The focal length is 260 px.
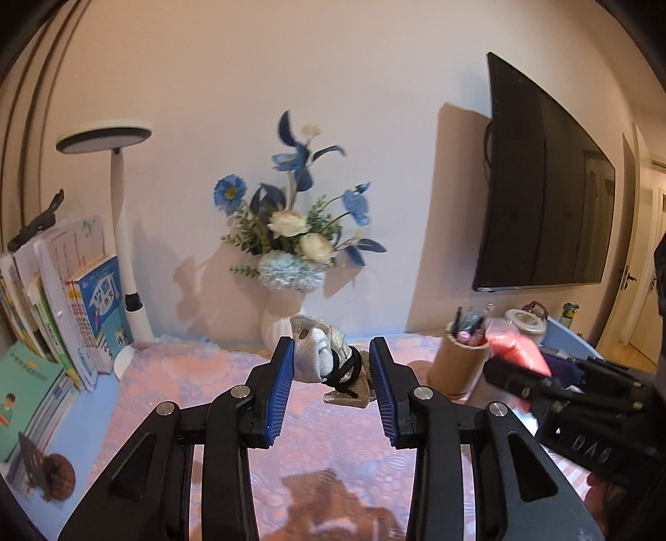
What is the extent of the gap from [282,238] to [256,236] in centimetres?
5.3

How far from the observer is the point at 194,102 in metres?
0.337

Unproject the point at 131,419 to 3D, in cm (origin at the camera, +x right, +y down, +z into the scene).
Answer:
(-30.9, 22.0, 26.1)

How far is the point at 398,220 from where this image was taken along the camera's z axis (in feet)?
1.652

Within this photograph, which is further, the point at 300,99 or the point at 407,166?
the point at 407,166

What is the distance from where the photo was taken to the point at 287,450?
0.951ft

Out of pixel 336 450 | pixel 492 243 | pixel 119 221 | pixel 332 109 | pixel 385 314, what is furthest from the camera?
pixel 385 314

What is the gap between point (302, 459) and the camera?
0.911 feet

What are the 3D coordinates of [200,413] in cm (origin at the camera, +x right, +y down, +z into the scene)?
(-4.1, 4.2, 6.4)

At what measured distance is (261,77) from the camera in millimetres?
346

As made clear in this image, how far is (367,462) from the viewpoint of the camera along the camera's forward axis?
278 millimetres

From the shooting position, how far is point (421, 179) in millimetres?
479

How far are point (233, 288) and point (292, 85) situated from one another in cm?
41.0

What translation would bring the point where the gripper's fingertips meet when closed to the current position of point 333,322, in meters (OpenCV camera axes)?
(0.007, 0.064, 0.431)

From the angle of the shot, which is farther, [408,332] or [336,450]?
[408,332]

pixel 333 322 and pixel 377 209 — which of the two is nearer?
pixel 377 209

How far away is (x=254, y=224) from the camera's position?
1.365 ft

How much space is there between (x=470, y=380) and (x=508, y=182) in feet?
1.325

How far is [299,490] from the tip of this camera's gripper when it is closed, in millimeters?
250

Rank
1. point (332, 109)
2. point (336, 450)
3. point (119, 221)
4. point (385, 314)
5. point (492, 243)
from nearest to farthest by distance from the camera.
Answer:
point (336, 450) < point (119, 221) < point (332, 109) < point (492, 243) < point (385, 314)

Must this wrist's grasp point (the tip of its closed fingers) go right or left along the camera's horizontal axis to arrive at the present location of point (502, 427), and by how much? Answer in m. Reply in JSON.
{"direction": "right", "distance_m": 0.048}

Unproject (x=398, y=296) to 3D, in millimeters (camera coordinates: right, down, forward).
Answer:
(156, 43, 571)

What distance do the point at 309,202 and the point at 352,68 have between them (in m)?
0.286

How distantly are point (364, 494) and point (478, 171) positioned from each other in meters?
0.657

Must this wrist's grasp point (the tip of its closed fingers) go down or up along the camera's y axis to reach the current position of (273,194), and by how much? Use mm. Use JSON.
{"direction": "up", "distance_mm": 172}

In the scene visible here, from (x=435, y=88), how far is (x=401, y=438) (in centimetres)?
60.5

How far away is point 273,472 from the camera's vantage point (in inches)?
9.97
